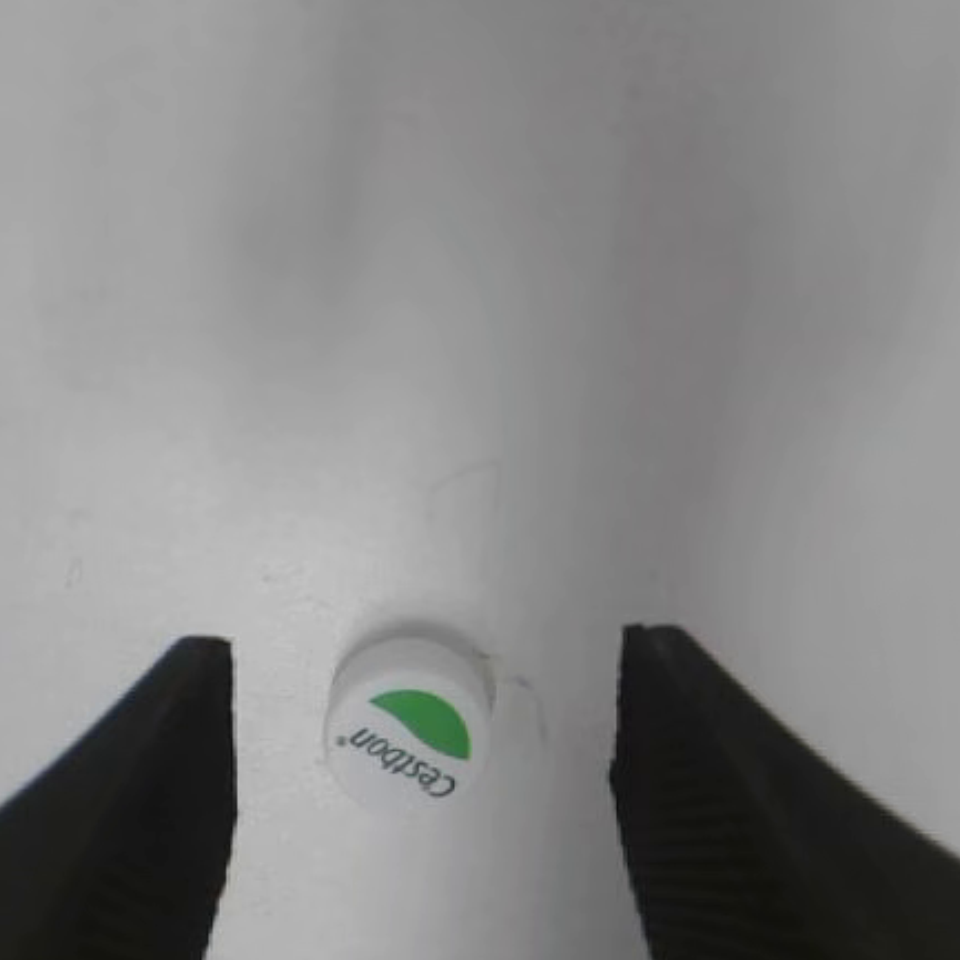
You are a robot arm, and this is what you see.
Question: What's the camera's distance to the cap at (409, 723) (m)?
Answer: 0.200

Question: Would the cap at (409, 723) make it through a 0.05 m-wide passage? Return a boolean.
Answer: true

